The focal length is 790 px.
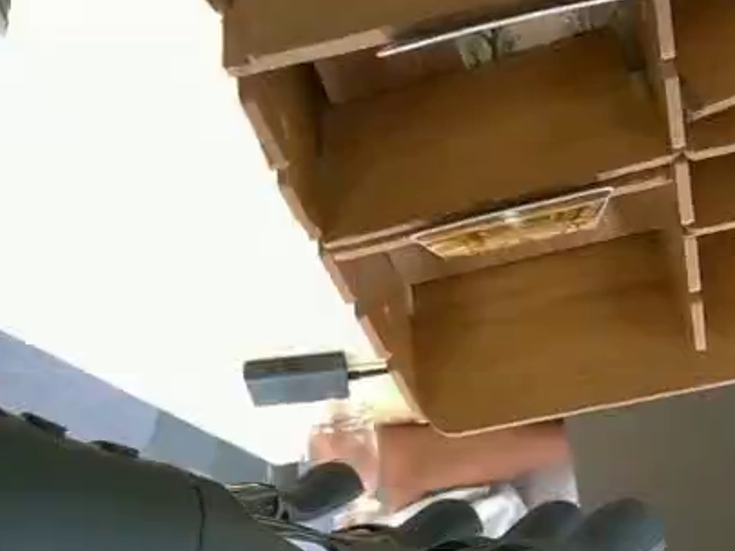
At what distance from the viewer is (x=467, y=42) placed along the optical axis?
0.244 metres

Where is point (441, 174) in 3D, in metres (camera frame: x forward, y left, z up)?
(0.232, -0.022, 0.029)

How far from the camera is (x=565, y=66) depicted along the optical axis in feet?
0.779

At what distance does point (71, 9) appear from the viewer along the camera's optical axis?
0.283m

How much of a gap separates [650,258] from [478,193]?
0.089 metres

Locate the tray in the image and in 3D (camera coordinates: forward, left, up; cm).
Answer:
(550, 135), at (22.6, -5.3, 4.1)

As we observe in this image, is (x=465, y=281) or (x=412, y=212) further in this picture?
(x=465, y=281)

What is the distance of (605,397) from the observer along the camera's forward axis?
25.6 cm

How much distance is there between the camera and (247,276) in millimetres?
445

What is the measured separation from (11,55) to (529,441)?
51.9 centimetres

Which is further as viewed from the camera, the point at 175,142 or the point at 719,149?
the point at 175,142

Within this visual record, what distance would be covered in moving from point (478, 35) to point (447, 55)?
1.1 cm

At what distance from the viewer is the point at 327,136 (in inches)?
9.97

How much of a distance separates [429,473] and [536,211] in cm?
46.3

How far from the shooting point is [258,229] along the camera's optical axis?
40.8 cm

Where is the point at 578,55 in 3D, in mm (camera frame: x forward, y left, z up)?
(238, -64, 67)

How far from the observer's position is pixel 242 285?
452 mm

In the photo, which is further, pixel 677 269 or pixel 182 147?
pixel 182 147
